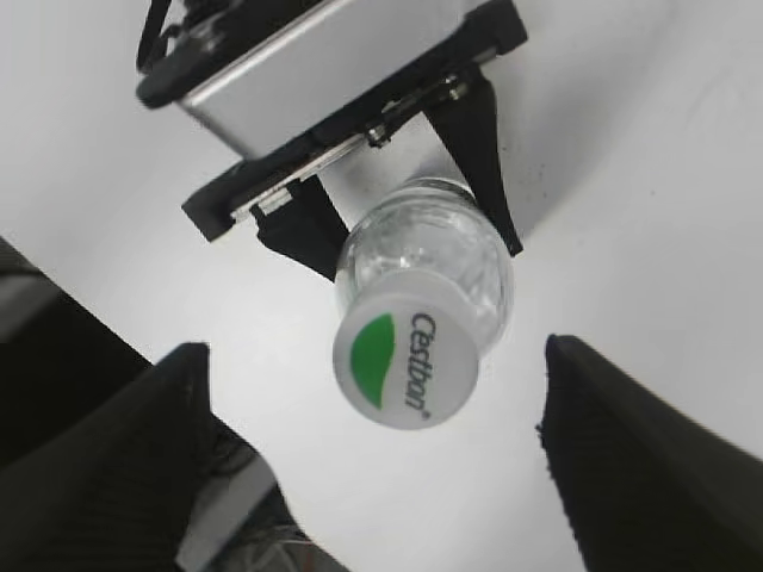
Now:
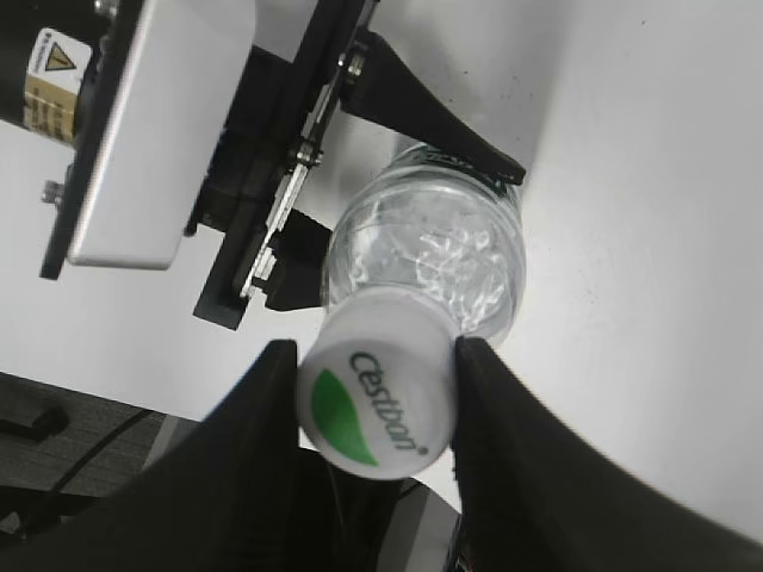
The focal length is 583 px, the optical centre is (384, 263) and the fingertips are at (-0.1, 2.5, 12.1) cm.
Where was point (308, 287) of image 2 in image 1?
[309, 241]
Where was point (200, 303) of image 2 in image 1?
[193, 199]
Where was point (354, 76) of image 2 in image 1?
[450, 98]
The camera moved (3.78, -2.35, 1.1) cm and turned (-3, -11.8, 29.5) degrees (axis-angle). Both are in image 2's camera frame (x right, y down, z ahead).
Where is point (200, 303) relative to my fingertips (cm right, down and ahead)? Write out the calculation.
Same point in image 1: (193, 199)
Lens distortion: small
With the camera's turn undone = (193, 199) rotated by (3, 11.8, -29.5) degrees = (300, 242)
Disparity in x = 300 - 200 = 100 px
Pixels from centre = 300 - 384 = -84 px
Depth = (focal length · move right - pixels from centre · move ahead) / disparity = (583 · 3.78 - (-84) · 1.1) / 100 = (2203.74 - (-92.4)) / 100 = 2296.14 / 100 = 23.0 cm
Right of the camera = (x - centre x) · depth / focal length = (200 - 384) · 23.0 / 583 = -7.3 cm
Down from the camera = (y - centre y) · depth / focal length = (303 - 263) · 23.0 / 583 = 1.6 cm
Offset = (right, down, depth) - fingertips = (-7.3, 1.6, 23.0) - (-0.1, 2.5, 12.1) = (-7.2, -0.9, 10.9) cm
Between the fingers? no
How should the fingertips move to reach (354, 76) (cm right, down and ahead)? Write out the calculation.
Same point in image 1: (450, 98)
Lens distortion: small
With the camera's turn undone = (450, 98) rotated by (3, 11.8, -29.5) degrees = (469, 17)
Disparity in x = 469 - 354 = 115 px
Pixels from centre = 469 - 384 = 85 px
Depth = (focal length · move right - pixels from centre · move ahead) / disparity = (583 · 3.78 - 85 · 1.1) / 115 = (2203.74 - 93.5) / 115 = 2110.24 / 115 = 18.3 cm
Right of the camera = (x - centre x) · depth / focal length = (354 - 384) · 18.3 / 583 = -0.9 cm
Down from the camera = (y - centre y) · depth / focal length = (76 - 263) · 18.3 / 583 = -5.9 cm
Offset = (right, down, depth) - fingertips = (-0.9, -5.9, 18.3) - (-0.1, 2.5, 12.1) = (-0.8, -8.4, 6.2) cm
Between the fingers? no
